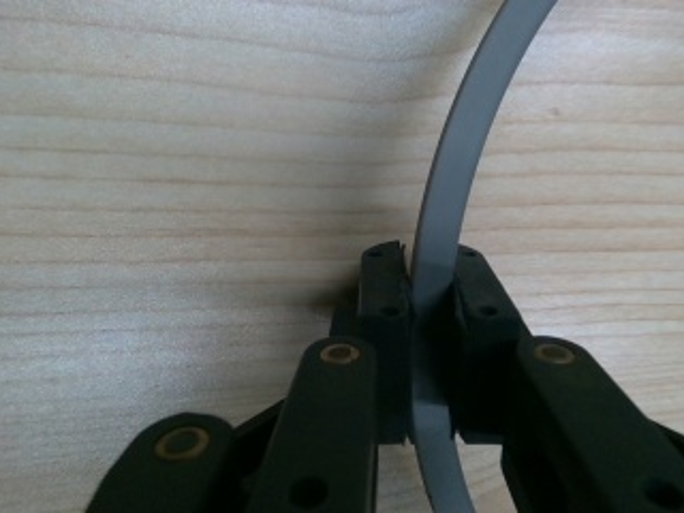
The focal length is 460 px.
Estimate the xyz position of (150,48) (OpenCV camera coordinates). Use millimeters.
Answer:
(-38, -42, 94)

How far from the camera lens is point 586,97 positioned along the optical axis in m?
0.114

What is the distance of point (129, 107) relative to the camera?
0.313 ft

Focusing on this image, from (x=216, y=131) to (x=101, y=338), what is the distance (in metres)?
0.050

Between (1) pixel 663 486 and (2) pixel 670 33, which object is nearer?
(1) pixel 663 486

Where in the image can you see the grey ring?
(447, 214)

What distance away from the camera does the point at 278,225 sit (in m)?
0.104

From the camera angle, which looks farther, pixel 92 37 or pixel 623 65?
pixel 623 65

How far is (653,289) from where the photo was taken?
126mm

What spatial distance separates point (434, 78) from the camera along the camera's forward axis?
0.347 ft

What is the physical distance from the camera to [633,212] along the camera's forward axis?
121mm

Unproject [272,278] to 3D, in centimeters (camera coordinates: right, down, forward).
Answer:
(-1.5, 0.5, 10.6)

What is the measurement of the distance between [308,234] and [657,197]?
9.7 cm

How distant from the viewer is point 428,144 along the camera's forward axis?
0.353 ft

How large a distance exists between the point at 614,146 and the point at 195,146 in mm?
104

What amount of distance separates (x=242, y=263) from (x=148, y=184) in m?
0.025

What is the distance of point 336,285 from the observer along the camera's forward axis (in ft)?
0.356

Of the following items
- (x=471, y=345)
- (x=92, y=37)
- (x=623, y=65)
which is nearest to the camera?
(x=471, y=345)
